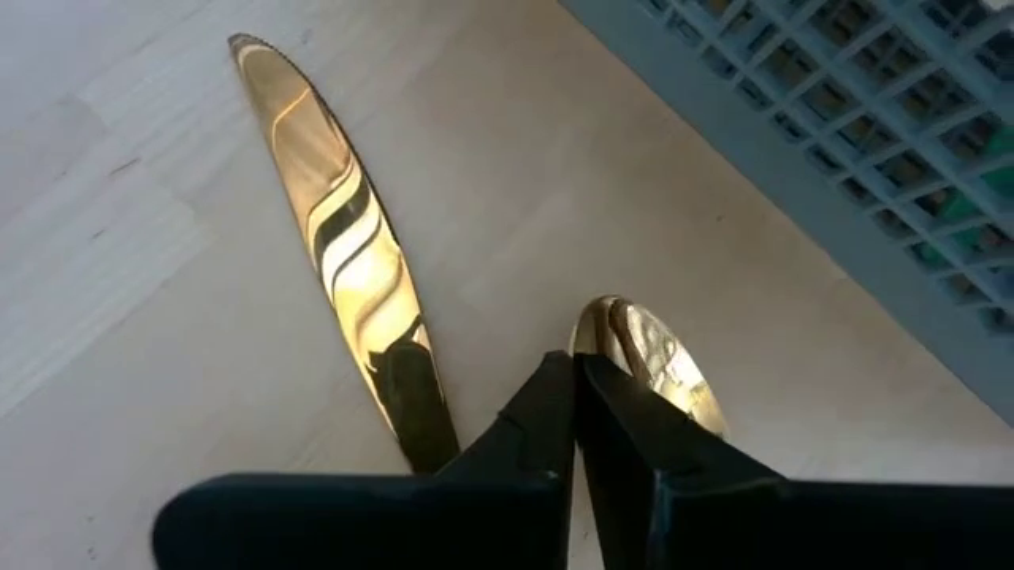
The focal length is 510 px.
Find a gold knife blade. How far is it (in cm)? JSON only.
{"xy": [341, 238], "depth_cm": 11.4}
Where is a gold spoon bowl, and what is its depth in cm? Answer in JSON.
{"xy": [658, 364], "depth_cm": 11.8}
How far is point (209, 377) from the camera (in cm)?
10.7
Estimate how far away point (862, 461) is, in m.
0.132
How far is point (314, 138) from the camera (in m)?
0.117
